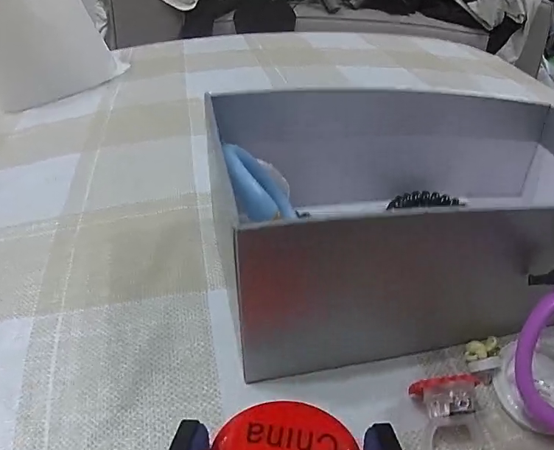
Relative to the surface at (253, 267), the surface at (371, 119) is further back by 9 centimetres.
Looking at the surface at (34, 95) and the surface at (365, 364), the one further back is the surface at (34, 95).
Out of the surface at (237, 264) and the surface at (537, 258), closest to the camera is the surface at (237, 264).
From where the picture was taken, the surface at (169, 200) is about 23 centimetres away.
